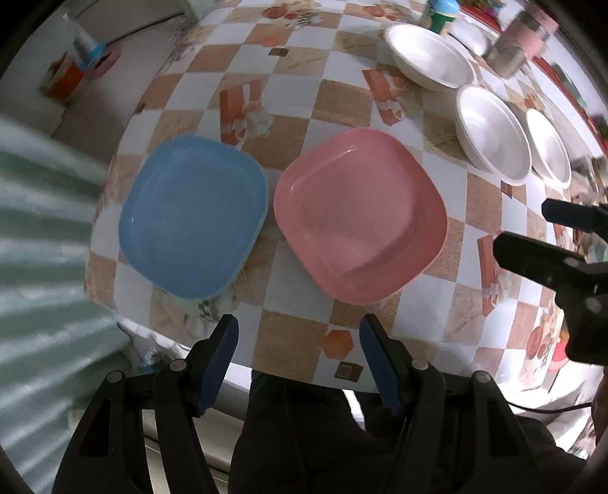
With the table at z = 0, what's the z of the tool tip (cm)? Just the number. 7.6
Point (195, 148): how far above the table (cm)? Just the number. 2.3
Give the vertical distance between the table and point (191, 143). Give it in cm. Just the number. 2.8
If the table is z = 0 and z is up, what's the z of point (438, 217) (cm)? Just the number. 1.8
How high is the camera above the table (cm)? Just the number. 20.7
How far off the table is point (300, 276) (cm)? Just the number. 0.0
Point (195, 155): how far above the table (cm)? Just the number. 1.7
